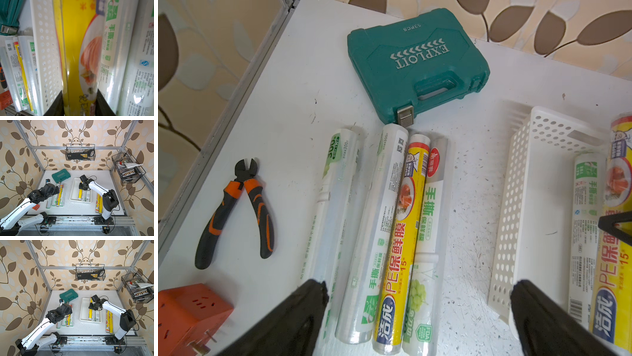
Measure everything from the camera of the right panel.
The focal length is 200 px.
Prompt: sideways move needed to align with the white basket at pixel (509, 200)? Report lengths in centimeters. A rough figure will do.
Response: Right: 16 centimeters.

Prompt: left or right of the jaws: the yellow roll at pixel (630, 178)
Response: Right.

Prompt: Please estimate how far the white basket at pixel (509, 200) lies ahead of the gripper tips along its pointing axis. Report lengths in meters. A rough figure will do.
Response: 0.23 meters.

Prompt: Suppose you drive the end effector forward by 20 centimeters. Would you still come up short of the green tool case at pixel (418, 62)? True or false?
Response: True.

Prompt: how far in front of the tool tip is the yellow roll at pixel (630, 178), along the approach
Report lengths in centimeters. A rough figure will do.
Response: 16 centimeters.

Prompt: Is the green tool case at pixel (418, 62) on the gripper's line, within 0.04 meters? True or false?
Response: False.

